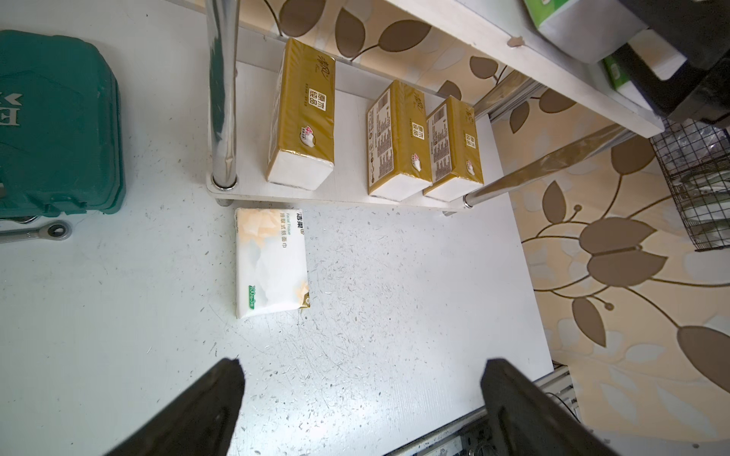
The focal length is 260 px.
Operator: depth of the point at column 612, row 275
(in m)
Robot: The distance between the lens and the point at column 612, row 275 is 0.595 meters.
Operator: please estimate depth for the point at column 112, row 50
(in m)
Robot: The range from the camera to the point at column 112, row 50 is 0.360 meters.
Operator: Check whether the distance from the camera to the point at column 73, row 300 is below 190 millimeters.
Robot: no
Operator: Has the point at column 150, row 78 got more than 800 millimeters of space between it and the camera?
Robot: no
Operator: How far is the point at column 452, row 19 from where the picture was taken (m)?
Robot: From the viewpoint of this photo, the point at column 452, row 19 is 0.145 meters away.
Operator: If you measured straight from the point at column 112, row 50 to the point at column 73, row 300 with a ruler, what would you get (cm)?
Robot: The Euclidean distance from the point at column 112, row 50 to the point at column 73, row 300 measures 32.2 centimeters.
